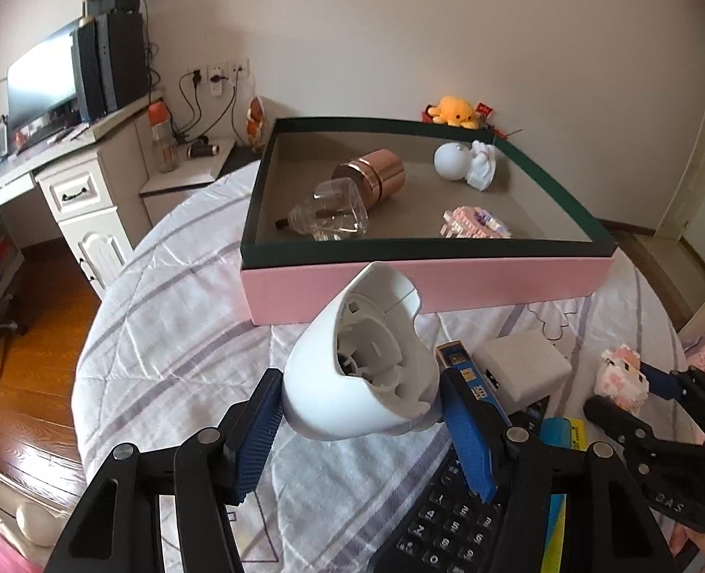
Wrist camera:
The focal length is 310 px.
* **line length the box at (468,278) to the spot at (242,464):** 16.0 cm
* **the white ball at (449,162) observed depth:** 30.9 cm
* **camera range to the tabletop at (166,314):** 17.8 cm
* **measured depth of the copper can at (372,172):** 24.1 cm
